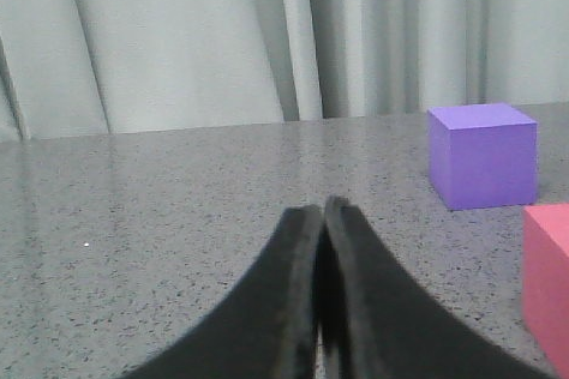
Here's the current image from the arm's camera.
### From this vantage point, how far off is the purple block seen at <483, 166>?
The purple block seen at <483, 166> sits about 40.7 centimetres away.

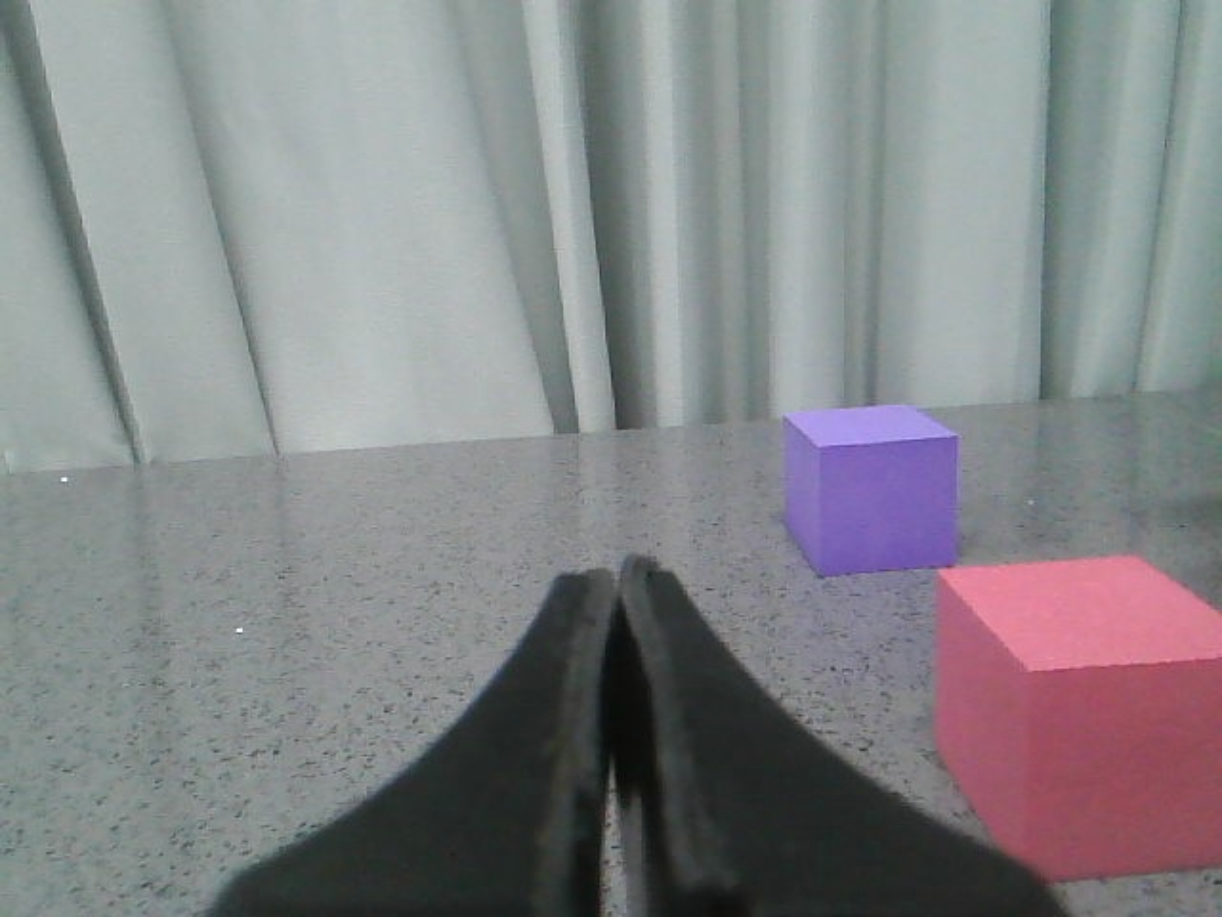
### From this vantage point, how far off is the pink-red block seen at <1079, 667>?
The pink-red block seen at <1079, 667> sits about 22.0 centimetres away.

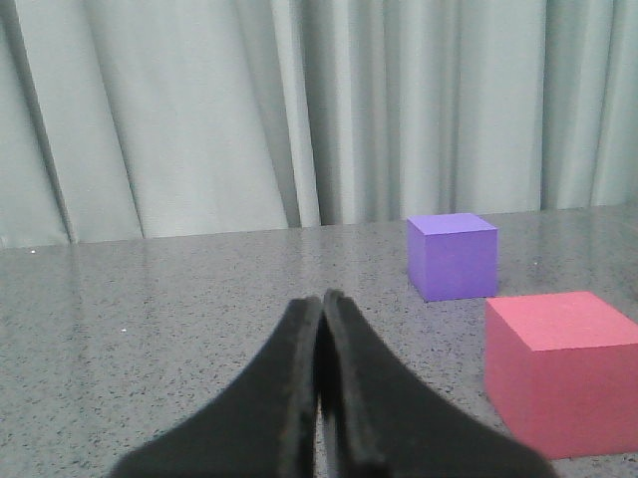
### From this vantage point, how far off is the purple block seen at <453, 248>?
The purple block seen at <453, 248> sits about 40.4 centimetres away.

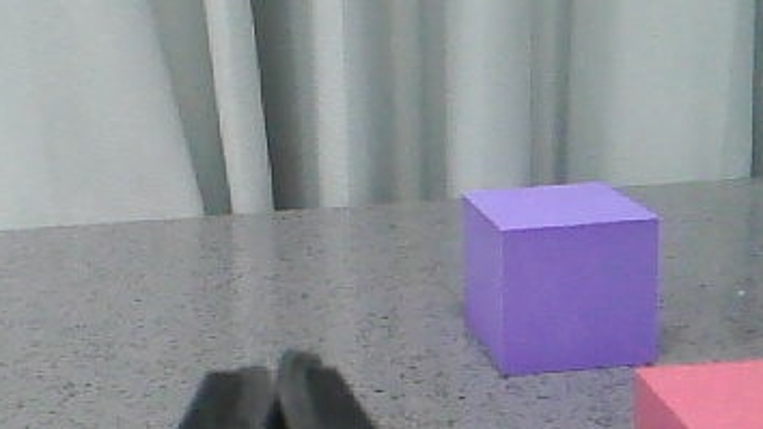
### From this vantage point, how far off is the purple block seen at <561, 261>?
The purple block seen at <561, 261> sits about 40.2 centimetres away.

